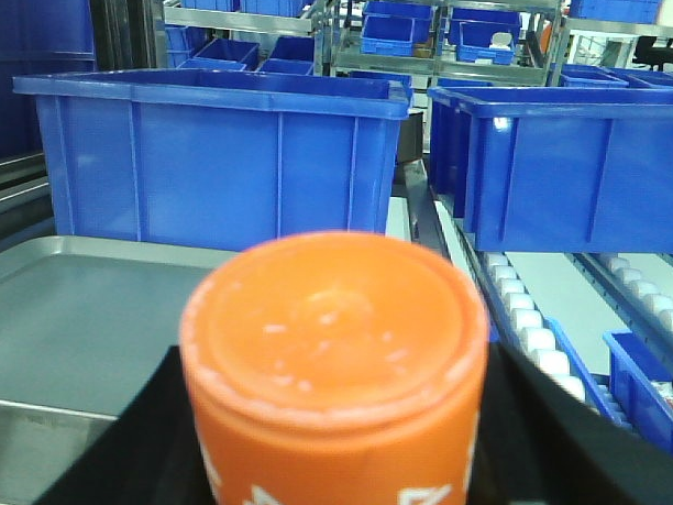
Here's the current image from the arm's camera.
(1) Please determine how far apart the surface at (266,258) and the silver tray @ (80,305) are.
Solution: 39.8 centimetres
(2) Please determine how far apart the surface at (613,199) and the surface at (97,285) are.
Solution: 54.8 centimetres
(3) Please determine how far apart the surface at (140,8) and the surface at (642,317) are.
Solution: 85.5 centimetres
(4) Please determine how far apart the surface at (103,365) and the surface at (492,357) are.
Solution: 31.8 centimetres
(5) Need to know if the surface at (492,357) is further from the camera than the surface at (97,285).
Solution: no
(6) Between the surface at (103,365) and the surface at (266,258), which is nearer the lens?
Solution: the surface at (266,258)
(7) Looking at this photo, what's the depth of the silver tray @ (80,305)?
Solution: 44.1 centimetres
